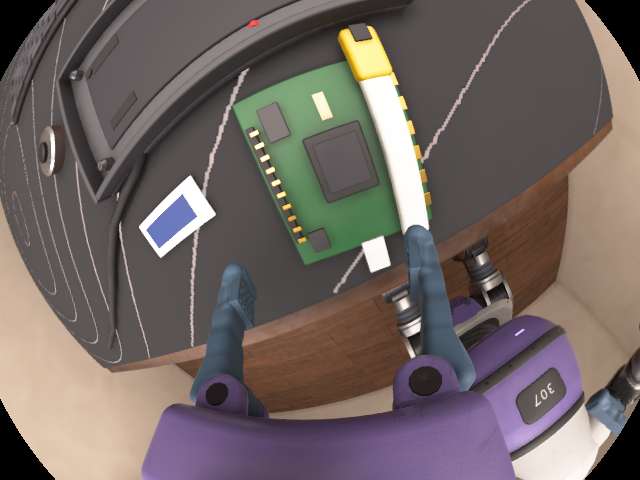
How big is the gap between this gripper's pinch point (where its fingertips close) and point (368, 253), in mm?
101

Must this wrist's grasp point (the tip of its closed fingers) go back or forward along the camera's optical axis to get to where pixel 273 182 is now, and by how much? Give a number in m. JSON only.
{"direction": "forward", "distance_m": 0.046}

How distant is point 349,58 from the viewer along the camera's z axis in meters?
0.13

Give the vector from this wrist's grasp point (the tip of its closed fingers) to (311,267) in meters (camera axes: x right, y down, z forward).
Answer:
(-0.012, 0.016, 0.103)

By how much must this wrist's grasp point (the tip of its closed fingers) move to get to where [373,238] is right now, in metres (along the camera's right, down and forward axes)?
(0.053, -0.016, 0.084)

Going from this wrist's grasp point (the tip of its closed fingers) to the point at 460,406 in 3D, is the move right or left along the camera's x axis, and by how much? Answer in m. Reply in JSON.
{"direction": "right", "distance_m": 0.024}

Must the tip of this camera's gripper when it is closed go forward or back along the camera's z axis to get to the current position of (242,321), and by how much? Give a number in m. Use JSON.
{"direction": "back", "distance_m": 0.028}

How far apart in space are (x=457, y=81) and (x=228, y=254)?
319 mm

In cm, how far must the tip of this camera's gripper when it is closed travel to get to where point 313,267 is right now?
10.5

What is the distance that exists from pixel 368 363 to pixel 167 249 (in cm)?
171.9

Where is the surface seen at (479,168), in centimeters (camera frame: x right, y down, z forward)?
(18.5, -8.3, 19.2)

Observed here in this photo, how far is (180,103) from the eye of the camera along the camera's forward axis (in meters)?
0.13

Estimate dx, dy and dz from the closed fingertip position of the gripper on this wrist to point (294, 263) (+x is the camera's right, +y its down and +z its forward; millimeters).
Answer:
(-31, 11, 100)

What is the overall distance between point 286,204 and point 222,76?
13.3 cm

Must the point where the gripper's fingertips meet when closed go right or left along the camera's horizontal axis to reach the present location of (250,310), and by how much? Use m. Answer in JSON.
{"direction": "left", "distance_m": 0.043}

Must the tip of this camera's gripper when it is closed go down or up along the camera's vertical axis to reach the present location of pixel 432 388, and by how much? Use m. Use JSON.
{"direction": "down", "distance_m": 0.023}

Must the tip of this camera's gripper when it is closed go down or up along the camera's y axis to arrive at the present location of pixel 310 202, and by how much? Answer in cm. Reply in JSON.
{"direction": "up", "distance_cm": 5.0}

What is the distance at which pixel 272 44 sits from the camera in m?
0.12

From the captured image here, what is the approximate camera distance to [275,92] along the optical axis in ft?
0.51

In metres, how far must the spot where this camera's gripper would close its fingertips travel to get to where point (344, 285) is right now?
0.12
